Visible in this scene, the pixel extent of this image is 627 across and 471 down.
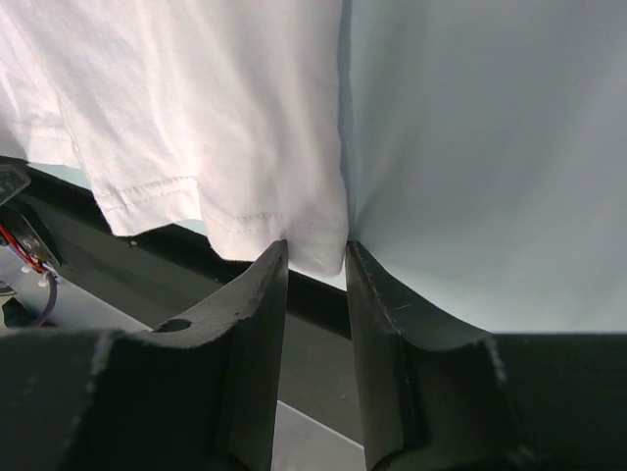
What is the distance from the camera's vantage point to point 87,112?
169mm

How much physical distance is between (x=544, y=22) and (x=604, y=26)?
0.041 feet

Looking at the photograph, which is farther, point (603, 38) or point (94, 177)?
point (94, 177)

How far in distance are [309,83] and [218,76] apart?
0.035 meters

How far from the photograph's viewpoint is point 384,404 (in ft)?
0.244

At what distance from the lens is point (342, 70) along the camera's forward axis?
4.62 inches

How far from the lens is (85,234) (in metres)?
0.275

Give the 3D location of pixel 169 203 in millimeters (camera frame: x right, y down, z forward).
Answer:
(-72, -18, 189)

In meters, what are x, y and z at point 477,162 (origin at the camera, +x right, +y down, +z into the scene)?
(0.050, -0.024, 0.116)

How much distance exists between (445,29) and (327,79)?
0.036m

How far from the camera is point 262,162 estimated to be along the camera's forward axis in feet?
0.477

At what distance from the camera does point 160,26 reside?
0.129 m

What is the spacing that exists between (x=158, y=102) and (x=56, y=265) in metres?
0.282

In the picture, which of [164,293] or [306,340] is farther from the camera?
[164,293]

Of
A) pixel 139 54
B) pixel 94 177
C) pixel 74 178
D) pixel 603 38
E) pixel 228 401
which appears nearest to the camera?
pixel 228 401

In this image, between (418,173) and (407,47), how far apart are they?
0.039m

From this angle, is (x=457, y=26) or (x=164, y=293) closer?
(x=457, y=26)

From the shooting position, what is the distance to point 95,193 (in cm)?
19.5

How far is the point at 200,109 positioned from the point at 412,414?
12.9cm

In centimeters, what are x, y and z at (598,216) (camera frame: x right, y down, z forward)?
(8.2, -0.7, 10.8)

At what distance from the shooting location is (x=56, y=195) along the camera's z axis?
0.278 m

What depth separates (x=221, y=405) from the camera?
58 millimetres

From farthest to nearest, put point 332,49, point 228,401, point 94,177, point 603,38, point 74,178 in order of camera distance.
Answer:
point 74,178, point 94,177, point 332,49, point 603,38, point 228,401
